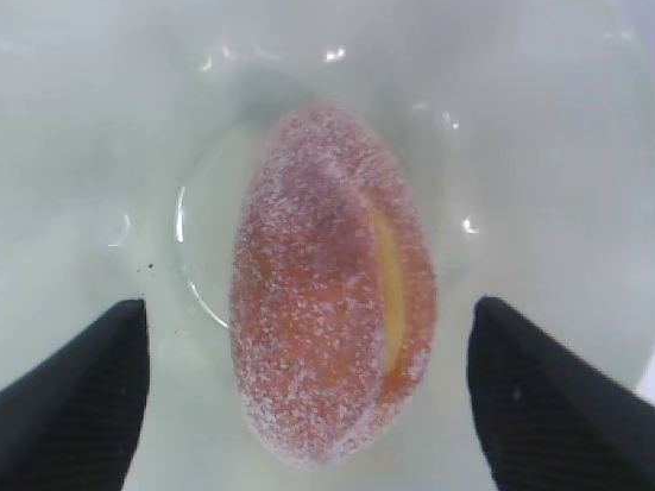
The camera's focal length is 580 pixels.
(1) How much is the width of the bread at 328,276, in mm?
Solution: 62 mm.
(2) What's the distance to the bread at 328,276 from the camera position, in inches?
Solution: 6.4 in.
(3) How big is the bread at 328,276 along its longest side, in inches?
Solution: 4.5 in.
